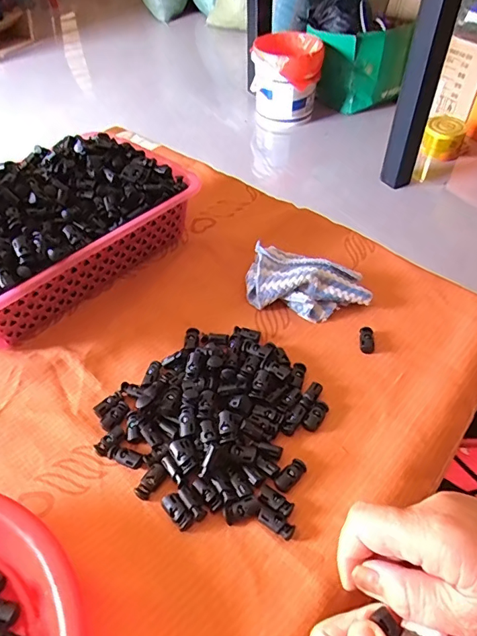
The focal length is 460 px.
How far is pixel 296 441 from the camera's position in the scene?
0.383 meters

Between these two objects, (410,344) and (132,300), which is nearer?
(410,344)

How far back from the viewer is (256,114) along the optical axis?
1807mm

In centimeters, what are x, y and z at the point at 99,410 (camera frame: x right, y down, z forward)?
(-12.0, 8.0, 39.8)

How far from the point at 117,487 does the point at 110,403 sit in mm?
73

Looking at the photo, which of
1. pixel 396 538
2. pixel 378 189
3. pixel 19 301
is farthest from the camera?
pixel 378 189

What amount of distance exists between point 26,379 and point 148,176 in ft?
0.820

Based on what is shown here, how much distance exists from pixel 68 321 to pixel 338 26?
1.632 meters

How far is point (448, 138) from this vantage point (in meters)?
1.586

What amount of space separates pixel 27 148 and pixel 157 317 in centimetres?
235.6

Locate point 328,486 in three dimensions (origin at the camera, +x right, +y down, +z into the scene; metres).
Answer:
(0.069, 0.130, 0.355)

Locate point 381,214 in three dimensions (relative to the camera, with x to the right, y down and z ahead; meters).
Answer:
(0.547, -0.395, 1.763)

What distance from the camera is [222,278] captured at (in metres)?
0.519

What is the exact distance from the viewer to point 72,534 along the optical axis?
0.335 metres

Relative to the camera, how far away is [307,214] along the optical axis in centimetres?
59.3

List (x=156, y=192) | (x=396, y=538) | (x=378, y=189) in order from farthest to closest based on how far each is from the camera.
(x=378, y=189)
(x=156, y=192)
(x=396, y=538)

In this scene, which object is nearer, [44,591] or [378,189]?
[44,591]

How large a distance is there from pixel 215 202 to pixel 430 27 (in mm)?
875

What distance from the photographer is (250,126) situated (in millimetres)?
1866

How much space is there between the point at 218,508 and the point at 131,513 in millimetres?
66

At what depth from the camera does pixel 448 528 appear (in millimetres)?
231

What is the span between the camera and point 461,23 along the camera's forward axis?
5.261ft

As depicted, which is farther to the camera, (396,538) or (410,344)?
(410,344)
